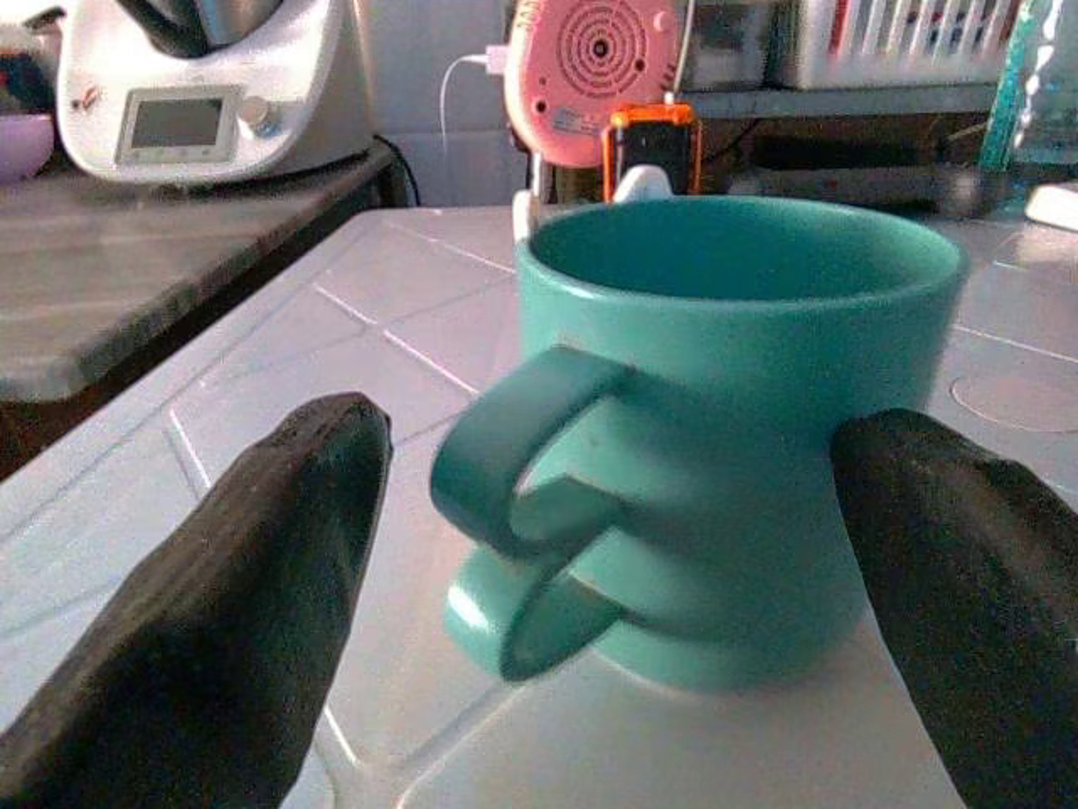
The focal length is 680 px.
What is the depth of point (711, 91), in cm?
57.4
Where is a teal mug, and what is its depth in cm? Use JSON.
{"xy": [704, 332], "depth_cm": 9.8}
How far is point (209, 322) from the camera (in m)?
0.451
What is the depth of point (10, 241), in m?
0.542
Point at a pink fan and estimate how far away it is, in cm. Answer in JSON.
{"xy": [585, 58], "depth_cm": 51.5}
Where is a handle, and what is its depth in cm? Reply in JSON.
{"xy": [522, 616], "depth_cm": 10.4}
